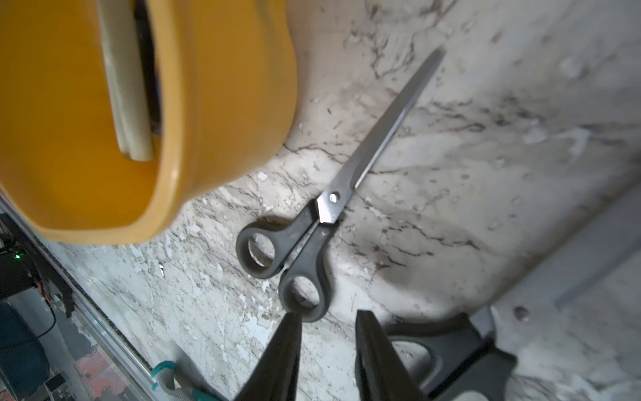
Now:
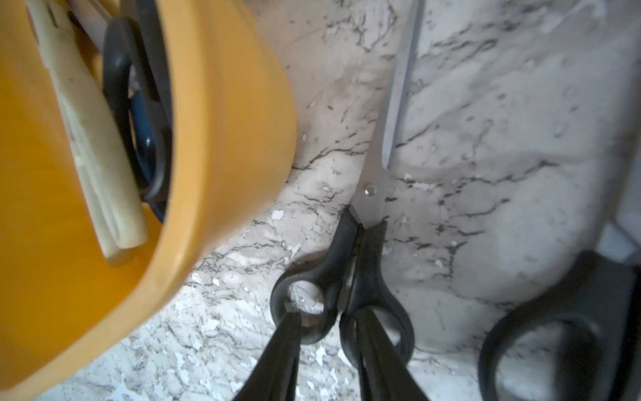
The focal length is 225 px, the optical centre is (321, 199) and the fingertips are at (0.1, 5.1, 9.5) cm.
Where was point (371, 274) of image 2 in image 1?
[313, 254]
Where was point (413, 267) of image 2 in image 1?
[347, 263]
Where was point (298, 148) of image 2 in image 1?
[292, 131]
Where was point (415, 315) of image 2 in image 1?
[336, 293]
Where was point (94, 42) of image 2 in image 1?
out of view
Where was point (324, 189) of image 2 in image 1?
[302, 176]
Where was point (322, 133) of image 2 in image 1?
[315, 130]
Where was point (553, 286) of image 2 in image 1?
[433, 323]
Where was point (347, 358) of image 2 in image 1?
[280, 298]
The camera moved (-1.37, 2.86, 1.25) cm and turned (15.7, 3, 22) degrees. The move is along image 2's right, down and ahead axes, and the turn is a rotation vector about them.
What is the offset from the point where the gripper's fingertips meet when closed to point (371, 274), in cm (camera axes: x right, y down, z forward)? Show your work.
Same point in image 1: (313, 254)
Lens distortion: small
Without the rotation = (313, 254) rotated by (-15.7, -3, -22) degrees = (336, 326)
Disparity in y = 326 - 274 = 52 px
Pixels from centre = 326 - 199 = 127 px
Depth = (focal length * move down - pixels from centre * move ahead) / disparity = (225 * 2.86 - 127 * 1.25) / 52 = (643.5 - 158.75) / 52 = 484.75 / 52 = 9.3 cm
Right of the camera ~ 2.0 cm
Down from the camera ~ 2.9 cm
Offset = (right, down, depth) - fingertips = (2.0, 2.9, 9.3) - (0.1, 5.1, 9.5) = (1.9, -2.2, -0.2) cm
Is that point where the fingertips would close? no
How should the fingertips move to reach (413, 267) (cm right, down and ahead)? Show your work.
Same point in image 1: (347, 263)
Lens distortion: small
Without the rotation = (347, 263) rotated by (-15.7, -3, -22) degrees = (375, 320)
Disparity in y = 320 - 267 = 53 px
Pixels from centre = 320 - 199 = 121 px
Depth = (focal length * move down - pixels from centre * move ahead) / disparity = (225 * 2.86 - 121 * 1.25) / 53 = (643.5 - 151.25) / 53 = 492.25 / 53 = 9.3 cm
Right of the camera ~ 3.8 cm
Down from the camera ~ 2.6 cm
Offset = (right, down, depth) - fingertips = (3.8, 2.6, 9.3) - (0.1, 5.1, 9.5) = (3.7, -2.5, -0.2) cm
Is that point where the fingertips would close? no
